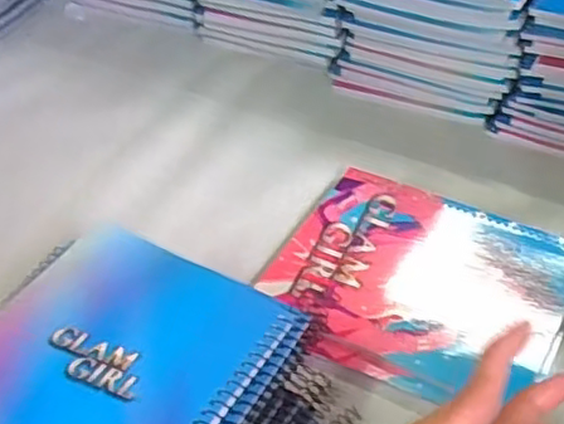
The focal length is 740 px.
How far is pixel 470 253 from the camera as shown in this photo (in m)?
0.526

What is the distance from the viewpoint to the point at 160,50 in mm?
777

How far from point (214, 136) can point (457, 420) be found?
423 millimetres

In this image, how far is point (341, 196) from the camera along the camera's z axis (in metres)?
0.578

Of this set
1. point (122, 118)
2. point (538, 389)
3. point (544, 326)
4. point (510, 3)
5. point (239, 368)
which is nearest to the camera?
point (538, 389)

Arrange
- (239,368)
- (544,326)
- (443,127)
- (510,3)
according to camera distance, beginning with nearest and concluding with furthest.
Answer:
(239,368)
(544,326)
(510,3)
(443,127)

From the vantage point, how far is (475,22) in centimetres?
57.7

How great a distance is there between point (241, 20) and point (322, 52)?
96 millimetres

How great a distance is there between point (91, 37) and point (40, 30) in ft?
0.176

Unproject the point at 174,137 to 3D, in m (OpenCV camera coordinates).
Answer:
(-0.093, -0.065, 0.666)

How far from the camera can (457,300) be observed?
50.1cm

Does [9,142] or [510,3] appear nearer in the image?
[510,3]

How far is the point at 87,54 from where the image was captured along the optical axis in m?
0.770

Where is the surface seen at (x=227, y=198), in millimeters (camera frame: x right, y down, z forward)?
(-43, -11, 611)

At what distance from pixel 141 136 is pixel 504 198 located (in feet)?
1.053

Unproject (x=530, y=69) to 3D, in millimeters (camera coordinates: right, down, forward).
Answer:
(194, -111, 566)

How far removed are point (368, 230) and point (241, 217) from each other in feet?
0.350

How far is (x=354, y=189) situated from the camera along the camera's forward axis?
58.1 centimetres

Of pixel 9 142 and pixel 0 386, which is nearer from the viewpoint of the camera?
pixel 0 386

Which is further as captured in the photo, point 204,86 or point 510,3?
point 204,86

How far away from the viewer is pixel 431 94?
0.661m

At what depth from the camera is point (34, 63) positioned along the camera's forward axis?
74.4 centimetres

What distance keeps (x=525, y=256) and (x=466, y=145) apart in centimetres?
12.9
